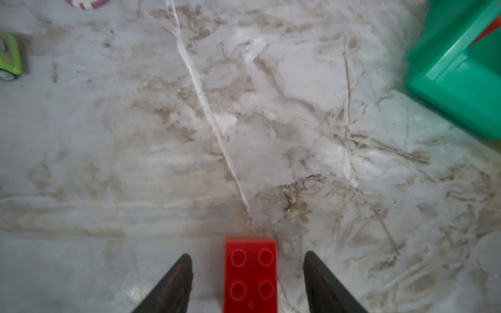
> How far does the arm still need to advance before the fingertips are even with the red lego near [251, 252]? Answer in a sentence.
Along where the gripper points, the separation between its tips and the red lego near [251, 252] is 9 millimetres.
> How much lateral travel brings the tool tip in line with the red lego near [251, 252]? Answer in a sentence.
Measured sideways from the fingers, the position of the red lego near [251, 252] is 2 millimetres to the right.
